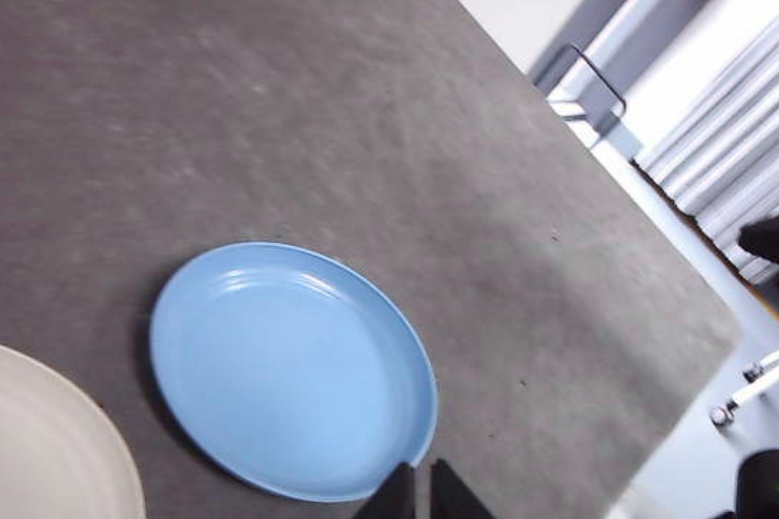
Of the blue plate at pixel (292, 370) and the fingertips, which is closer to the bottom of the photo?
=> the fingertips
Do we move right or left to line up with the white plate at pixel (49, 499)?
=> left
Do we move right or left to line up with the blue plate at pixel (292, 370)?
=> left
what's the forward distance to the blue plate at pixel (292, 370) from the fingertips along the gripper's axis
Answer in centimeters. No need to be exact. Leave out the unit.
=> 30
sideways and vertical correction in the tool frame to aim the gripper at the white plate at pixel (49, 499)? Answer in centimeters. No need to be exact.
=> 18 left, 12 down
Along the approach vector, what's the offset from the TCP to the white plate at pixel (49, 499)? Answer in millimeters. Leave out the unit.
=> 163
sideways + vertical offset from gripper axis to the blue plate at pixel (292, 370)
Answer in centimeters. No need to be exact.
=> 9 left, 11 down
